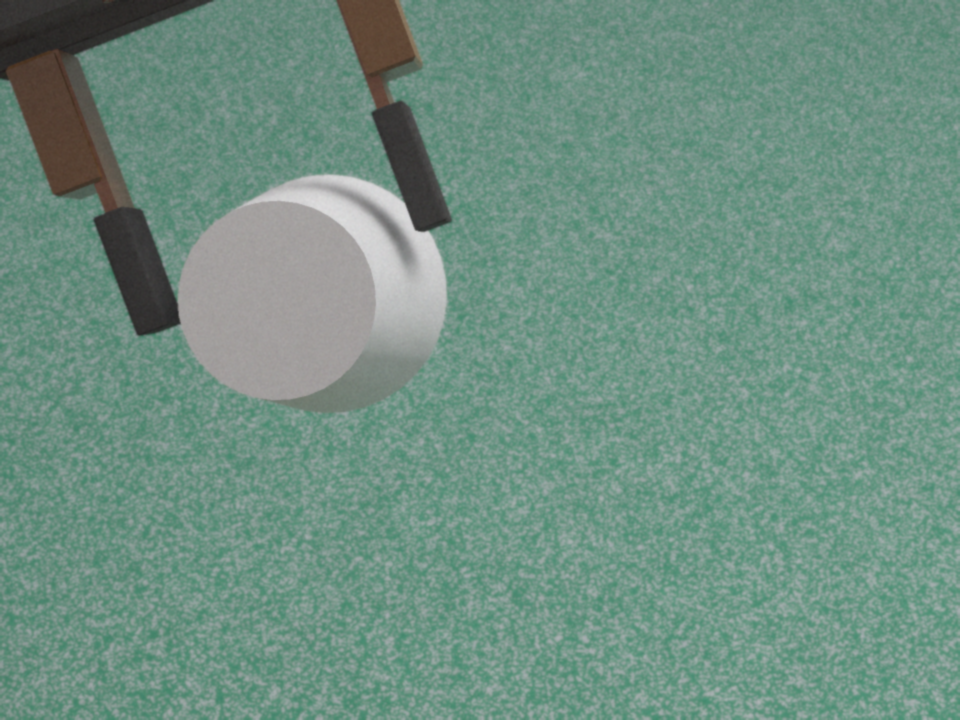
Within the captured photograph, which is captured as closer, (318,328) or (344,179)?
(318,328)

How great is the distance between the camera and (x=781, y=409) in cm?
218.3

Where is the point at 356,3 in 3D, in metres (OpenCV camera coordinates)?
(-0.033, -0.095, 0.545)

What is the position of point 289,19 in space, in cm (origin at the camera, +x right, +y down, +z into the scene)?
(-26.5, -47.4, 286.2)

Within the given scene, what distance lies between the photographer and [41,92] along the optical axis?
55.1cm

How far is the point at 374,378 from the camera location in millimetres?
558

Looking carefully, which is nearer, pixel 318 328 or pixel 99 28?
pixel 318 328

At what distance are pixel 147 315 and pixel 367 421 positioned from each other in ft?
5.281

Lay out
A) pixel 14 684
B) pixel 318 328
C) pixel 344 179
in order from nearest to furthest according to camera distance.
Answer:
pixel 318 328 < pixel 344 179 < pixel 14 684

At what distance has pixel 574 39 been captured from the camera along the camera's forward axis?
2.824m

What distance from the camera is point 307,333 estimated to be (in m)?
0.513

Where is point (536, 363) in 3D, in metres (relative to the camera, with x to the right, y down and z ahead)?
(0.062, 0.004, 2.243)

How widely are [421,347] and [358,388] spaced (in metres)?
0.043

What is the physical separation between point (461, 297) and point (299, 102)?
483mm

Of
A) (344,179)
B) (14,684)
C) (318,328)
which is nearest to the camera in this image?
(318,328)

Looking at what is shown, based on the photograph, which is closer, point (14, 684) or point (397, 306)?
point (397, 306)

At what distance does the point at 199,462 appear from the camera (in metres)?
2.105

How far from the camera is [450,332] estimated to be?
228.6cm

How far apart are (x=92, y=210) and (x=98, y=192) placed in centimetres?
195.9

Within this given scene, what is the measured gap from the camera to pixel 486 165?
8.411 ft

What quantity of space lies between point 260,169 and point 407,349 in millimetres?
2009

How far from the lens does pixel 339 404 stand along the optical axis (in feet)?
1.885

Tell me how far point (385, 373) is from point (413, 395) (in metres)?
1.632
